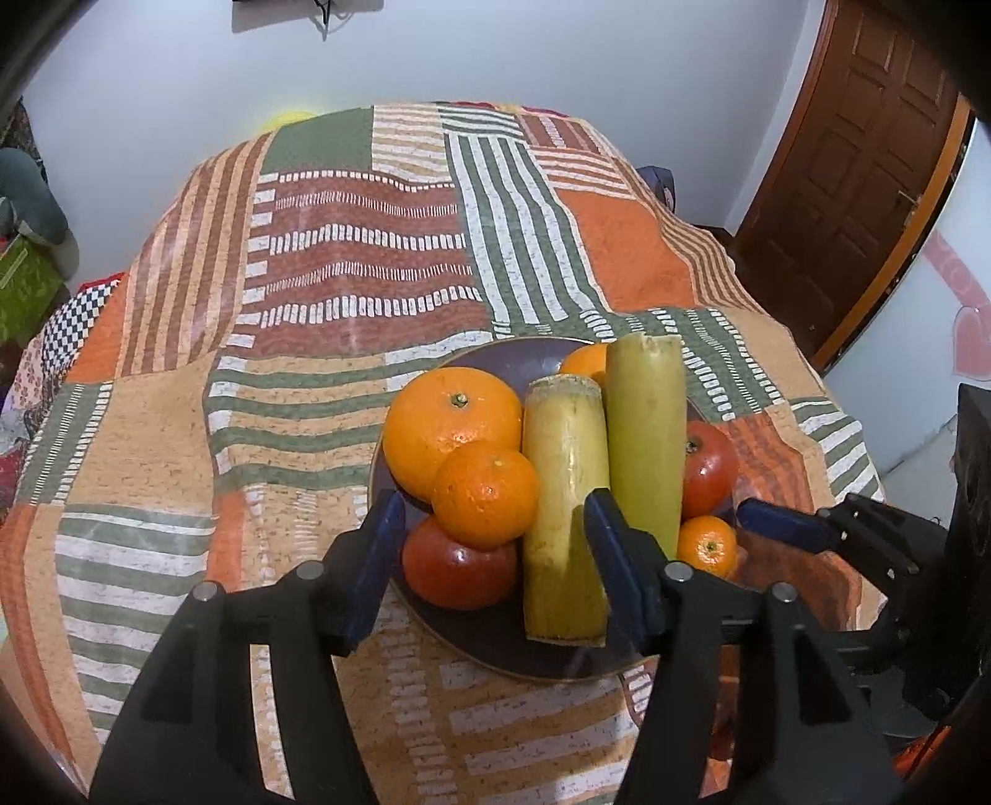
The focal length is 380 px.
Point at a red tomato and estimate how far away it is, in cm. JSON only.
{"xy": [710, 457], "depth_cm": 15.6}
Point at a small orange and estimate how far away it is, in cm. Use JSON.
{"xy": [487, 487], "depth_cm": 11.9}
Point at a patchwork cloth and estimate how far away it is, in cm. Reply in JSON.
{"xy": [335, 256], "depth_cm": 25.5}
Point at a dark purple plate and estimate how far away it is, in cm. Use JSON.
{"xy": [490, 635], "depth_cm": 13.8}
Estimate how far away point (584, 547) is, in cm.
12.9
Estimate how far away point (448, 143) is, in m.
0.363
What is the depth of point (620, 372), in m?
0.143
